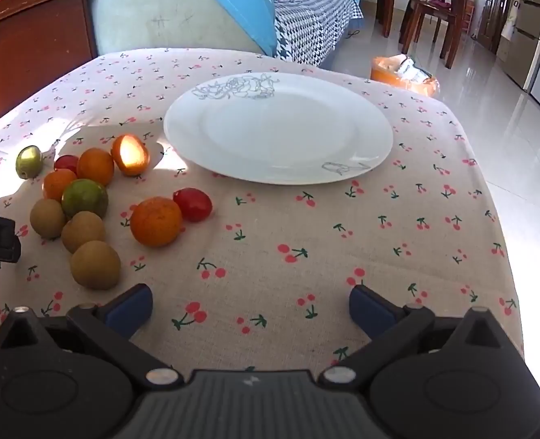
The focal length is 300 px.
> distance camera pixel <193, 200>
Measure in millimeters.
About 183 millimeters.
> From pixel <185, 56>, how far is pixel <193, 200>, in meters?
About 0.331 meters.
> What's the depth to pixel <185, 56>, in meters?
Roughly 0.401 meters.
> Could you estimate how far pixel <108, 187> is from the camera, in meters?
Around 0.208 meters.
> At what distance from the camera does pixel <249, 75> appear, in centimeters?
I'd estimate 32.7 centimeters.
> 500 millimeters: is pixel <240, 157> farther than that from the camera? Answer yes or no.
no
